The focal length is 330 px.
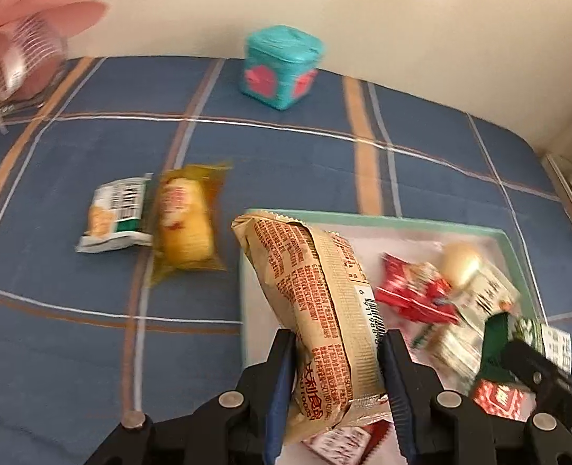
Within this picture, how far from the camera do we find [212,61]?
43.1 centimetres

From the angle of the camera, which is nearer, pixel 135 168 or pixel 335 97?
pixel 135 168

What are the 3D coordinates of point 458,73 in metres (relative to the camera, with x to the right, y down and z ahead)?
(0.275, -0.274, 0.441)

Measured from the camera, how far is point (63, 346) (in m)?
0.201

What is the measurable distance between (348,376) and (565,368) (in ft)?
0.532

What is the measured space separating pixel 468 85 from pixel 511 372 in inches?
19.88

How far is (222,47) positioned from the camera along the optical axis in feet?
1.400

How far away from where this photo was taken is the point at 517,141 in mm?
515

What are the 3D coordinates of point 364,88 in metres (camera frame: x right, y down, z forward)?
(0.114, -0.226, 0.460)

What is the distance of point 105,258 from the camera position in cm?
24.8

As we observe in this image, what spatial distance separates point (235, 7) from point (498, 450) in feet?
1.666

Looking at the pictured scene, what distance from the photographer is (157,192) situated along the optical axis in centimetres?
28.7

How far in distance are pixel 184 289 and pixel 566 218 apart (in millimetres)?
608

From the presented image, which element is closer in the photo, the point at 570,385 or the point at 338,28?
the point at 570,385

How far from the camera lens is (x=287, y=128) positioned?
36.6cm

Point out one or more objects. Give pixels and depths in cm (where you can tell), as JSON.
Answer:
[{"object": "tan packet", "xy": [321, 305], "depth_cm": 10.5}, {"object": "yellow packet", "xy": [183, 221], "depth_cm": 23.4}, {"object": "blue plaid cloth", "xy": [46, 342]}]

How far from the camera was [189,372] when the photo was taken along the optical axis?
0.215 m

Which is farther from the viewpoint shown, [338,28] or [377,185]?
[338,28]
